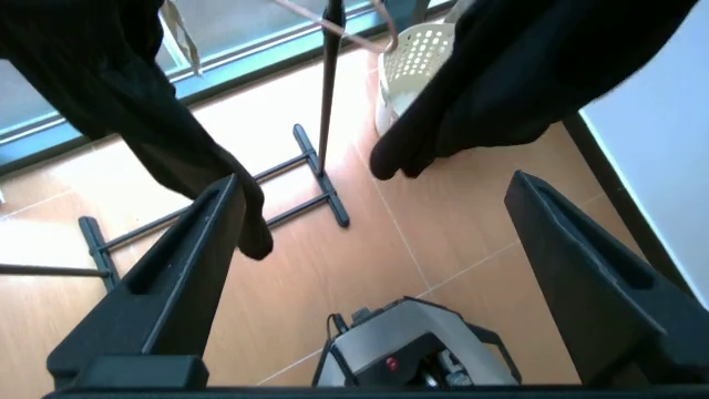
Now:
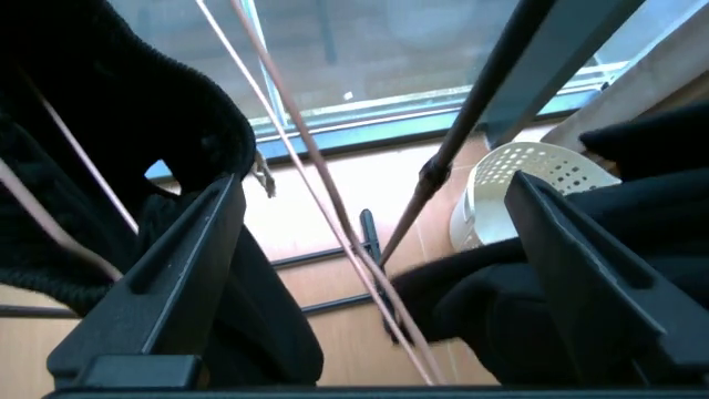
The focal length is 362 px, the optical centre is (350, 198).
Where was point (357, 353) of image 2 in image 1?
[319, 250]
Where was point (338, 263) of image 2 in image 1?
[281, 178]
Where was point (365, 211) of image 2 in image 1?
[296, 126]
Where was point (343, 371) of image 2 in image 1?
[313, 272]
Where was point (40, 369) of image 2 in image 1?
[17, 351]
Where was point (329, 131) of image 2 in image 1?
[240, 58]
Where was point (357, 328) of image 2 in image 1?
[313, 229]
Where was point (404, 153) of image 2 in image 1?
[314, 69]
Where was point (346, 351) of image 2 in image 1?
[309, 251]
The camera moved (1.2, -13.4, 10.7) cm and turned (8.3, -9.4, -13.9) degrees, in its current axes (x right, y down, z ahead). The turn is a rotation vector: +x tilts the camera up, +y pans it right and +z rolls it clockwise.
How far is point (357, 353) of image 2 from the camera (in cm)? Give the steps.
In image 1: (319, 250)
Lens distortion: small
With the camera's turn undone = (319, 250) rotated by (-8.3, 9.4, 13.9) degrees = (360, 302)
Shift in y = 302 - 353 = -51 px
Pixels from centre = 302 - 198 = 104 px
Depth = (focal length · move down - pixels from centre · move ahead) / shift = (362 · (-13.4) - 104 · 10.7) / (-51) = (-4850.8 - 1112.8) / (-51) = -5963.6 / (-51) = 116.9 cm
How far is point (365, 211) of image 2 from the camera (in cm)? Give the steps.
In image 1: (296, 126)
Lens distortion: small
With the camera's turn undone = (296, 126) rotated by (-8.3, 9.4, 13.9) degrees = (368, 176)
Shift in y = 176 - 211 = -35 px
Pixels from centre = 176 - 198 = -22 px
Depth = (focal length · move down - pixels from centre · move ahead) / shift = (362 · (-13.4) - (-22) · 10.7) / (-35) = (-4850.8 - (-235.4)) / (-35) = -4615.4 / (-35) = 131.9 cm
